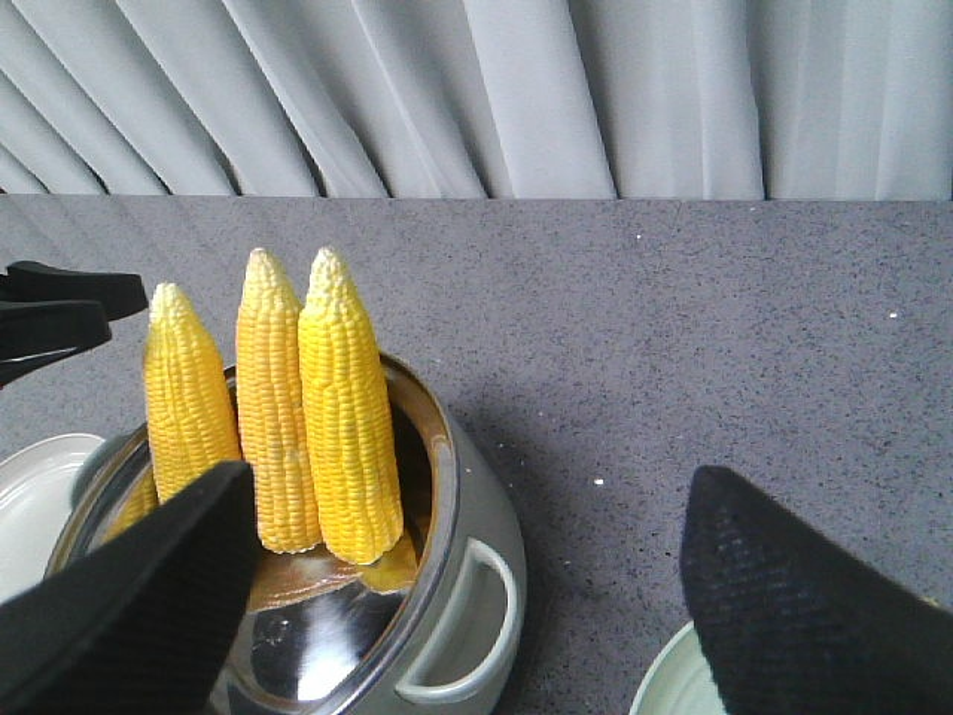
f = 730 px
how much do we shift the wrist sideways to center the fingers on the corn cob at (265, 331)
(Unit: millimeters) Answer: Should be 111 mm to the left.
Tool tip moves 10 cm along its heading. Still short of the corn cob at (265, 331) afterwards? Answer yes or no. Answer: yes
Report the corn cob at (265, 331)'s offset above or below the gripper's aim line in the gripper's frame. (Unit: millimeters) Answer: It's 71 mm down.
